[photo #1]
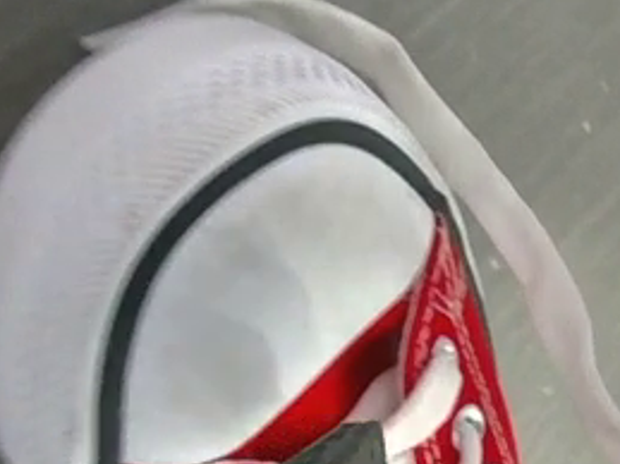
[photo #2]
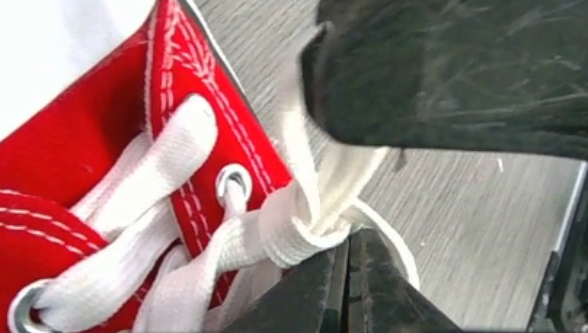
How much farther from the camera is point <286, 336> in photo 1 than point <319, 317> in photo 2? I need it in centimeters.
7 centimetres.

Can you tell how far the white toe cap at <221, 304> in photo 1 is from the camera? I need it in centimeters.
15 centimetres.

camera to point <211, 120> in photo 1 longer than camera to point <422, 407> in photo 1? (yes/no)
No.

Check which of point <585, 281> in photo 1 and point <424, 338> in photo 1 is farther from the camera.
Point <585, 281> in photo 1.

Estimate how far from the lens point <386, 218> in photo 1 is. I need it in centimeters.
17 centimetres.

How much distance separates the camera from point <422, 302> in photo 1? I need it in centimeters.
19 centimetres.

